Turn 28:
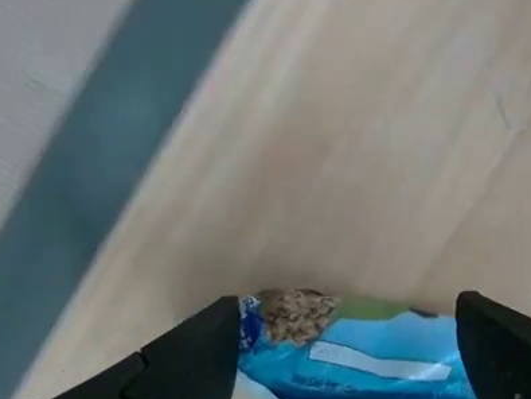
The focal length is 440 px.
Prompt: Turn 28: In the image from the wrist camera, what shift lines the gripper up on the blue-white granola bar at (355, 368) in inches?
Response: 0.2 to the right; 1.0 down

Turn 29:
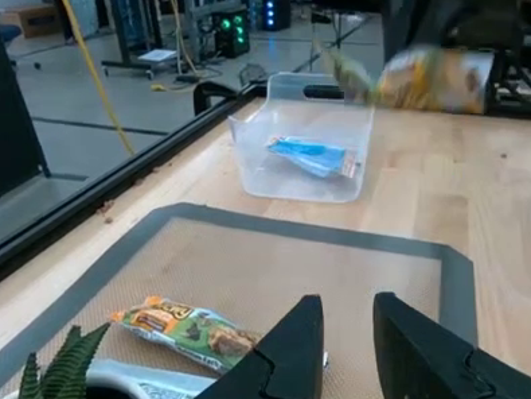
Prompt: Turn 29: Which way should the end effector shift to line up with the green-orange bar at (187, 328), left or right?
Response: left

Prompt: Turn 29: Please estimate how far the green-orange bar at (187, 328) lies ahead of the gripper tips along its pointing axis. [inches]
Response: 5.2

